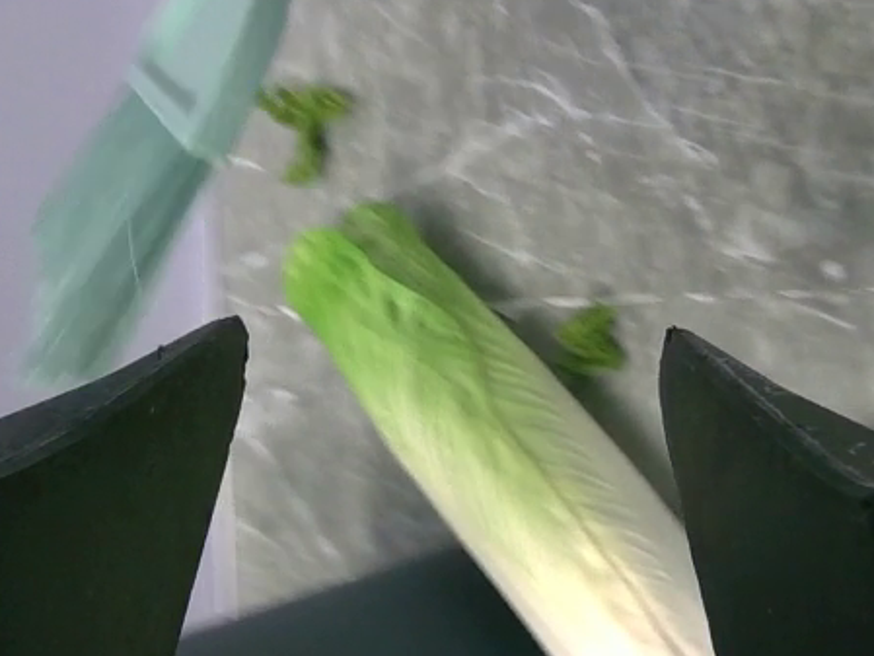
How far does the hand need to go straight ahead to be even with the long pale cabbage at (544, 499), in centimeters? 3.9 cm
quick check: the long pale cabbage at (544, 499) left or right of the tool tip right
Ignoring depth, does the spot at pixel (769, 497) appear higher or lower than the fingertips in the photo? lower
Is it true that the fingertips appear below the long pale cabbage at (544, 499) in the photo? no
